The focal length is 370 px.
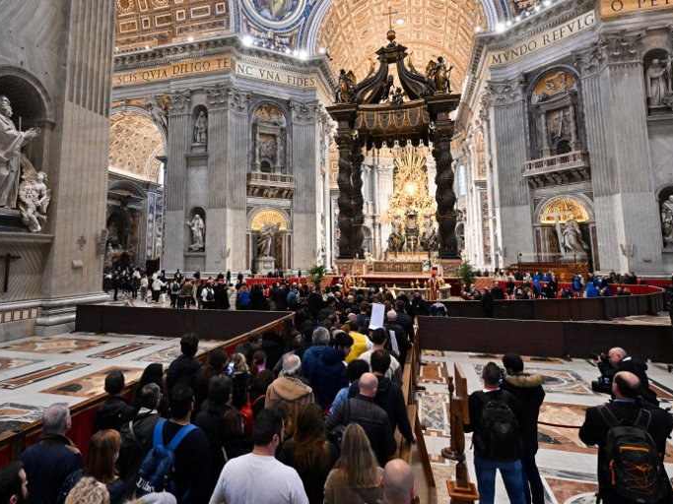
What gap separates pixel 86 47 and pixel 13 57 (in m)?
1.86

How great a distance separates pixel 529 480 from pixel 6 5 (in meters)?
12.1

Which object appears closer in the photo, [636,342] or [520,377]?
[520,377]

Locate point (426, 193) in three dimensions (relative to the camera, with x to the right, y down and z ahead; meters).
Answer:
(6.74, -4.39, 27.81)

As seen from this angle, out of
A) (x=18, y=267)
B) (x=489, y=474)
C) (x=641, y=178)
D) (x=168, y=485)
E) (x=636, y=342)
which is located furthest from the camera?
(x=641, y=178)

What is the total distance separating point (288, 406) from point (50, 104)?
33.1 ft

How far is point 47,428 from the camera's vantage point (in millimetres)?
2034

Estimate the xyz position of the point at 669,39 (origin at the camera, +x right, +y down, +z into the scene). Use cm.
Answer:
(1353, -862, 1476)

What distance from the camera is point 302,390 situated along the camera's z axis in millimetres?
2530

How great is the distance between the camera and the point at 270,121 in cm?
2217

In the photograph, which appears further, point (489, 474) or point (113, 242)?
point (113, 242)

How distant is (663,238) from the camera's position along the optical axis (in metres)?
14.3

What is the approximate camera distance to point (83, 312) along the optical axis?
29.2 feet

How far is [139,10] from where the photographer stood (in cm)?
2150

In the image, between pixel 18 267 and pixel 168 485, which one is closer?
pixel 168 485

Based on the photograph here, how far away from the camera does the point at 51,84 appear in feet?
29.7

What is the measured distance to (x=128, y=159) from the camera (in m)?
28.4

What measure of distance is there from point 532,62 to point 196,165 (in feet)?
60.0

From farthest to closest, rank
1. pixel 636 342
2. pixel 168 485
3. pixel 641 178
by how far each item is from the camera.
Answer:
1. pixel 641 178
2. pixel 636 342
3. pixel 168 485

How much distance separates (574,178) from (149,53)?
2340 centimetres

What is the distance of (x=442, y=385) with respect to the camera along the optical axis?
5.31 meters

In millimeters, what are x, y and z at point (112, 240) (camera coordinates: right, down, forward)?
(-16386, -836, 28053)

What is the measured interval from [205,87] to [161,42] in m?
4.43
